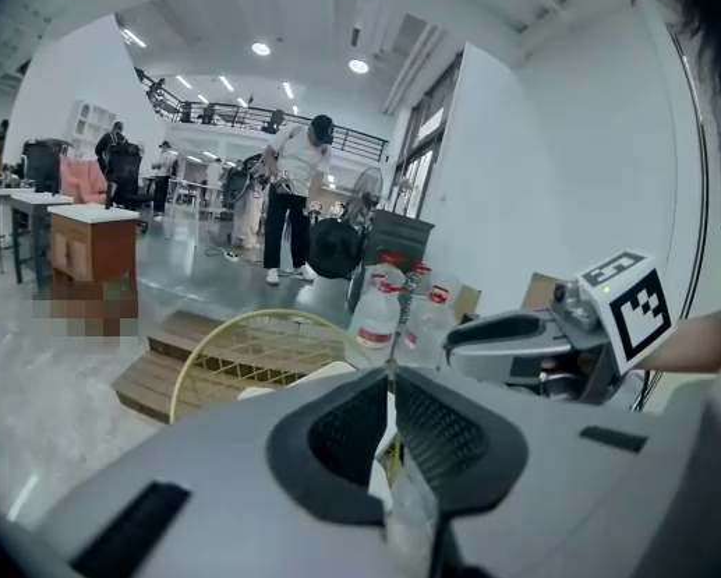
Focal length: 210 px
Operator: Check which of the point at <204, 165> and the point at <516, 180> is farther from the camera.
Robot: The point at <204, 165>
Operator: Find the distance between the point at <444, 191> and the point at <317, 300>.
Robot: 1.72 m
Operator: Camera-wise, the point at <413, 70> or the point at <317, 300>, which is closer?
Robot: The point at <317, 300>
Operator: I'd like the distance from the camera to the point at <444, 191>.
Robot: 1.99 m
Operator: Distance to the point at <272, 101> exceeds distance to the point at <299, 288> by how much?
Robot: 2.95 m
